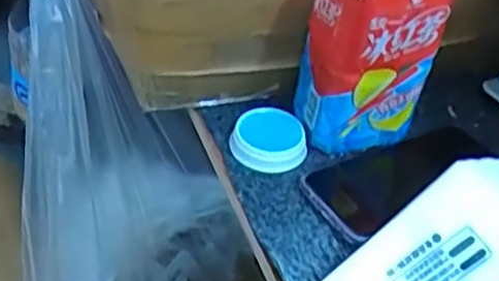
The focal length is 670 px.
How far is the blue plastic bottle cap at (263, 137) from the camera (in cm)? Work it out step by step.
Endpoints: (228, 142), (307, 142)
Actual size ~ 6.5 cm
Size in pixels = 307 - 228 = 79 px
Depth = focal length * actual size / size in pixels = 670 * 6.5 / 79 = 55.1 cm
